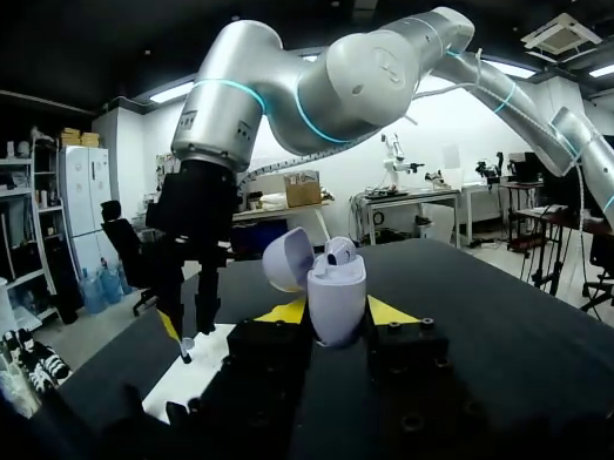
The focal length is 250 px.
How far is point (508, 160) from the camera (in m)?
3.11
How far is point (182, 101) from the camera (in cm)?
297.0
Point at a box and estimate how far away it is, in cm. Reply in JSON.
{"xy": [302, 184], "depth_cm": 245.6}
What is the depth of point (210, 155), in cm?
21.3
